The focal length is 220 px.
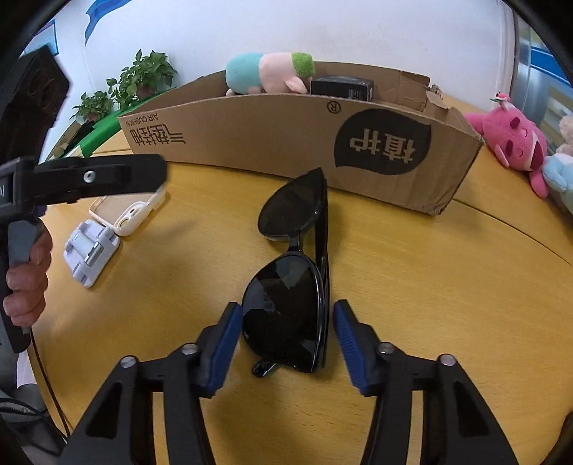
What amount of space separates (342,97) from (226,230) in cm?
29.8

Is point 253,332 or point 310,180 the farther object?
point 310,180

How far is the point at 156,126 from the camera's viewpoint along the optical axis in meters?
0.196

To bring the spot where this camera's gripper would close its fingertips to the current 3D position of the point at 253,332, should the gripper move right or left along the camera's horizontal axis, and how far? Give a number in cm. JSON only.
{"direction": "left", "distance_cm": 1.9}

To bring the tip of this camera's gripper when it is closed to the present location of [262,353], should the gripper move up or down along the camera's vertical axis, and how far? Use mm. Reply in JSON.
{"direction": "down", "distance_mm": 20}

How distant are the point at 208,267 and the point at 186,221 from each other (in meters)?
0.060

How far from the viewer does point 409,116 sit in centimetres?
10.1

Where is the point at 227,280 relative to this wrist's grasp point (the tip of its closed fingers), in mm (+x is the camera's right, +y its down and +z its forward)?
(-42, -14, 15)

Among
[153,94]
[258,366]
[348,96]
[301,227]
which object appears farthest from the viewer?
[153,94]

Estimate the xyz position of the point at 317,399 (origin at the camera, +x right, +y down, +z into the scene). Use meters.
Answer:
(0.016, 0.080, 0.095)

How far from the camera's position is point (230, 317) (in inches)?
3.87

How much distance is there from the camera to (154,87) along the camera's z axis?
2.756 ft

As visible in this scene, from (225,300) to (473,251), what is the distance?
0.198 meters

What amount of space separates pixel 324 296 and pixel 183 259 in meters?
0.114

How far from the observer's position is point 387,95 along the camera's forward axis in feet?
1.072

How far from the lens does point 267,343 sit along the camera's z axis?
0.349ft

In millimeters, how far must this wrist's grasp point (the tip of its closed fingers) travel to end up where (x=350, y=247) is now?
60

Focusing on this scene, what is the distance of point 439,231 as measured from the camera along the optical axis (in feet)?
0.492

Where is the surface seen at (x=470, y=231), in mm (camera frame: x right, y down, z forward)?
(165, -15, 147)

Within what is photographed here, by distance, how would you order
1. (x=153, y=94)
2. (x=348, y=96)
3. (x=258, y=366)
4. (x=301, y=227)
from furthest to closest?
(x=153, y=94) > (x=348, y=96) > (x=301, y=227) > (x=258, y=366)

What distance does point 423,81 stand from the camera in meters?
0.265

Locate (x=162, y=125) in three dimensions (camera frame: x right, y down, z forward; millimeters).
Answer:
(-144, -140, 194)

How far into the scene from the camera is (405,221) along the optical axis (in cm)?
15.9

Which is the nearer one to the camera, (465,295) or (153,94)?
(465,295)

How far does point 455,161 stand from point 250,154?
0.554 ft

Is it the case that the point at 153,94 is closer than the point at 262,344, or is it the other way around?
the point at 262,344

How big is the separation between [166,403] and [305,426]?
7.7cm
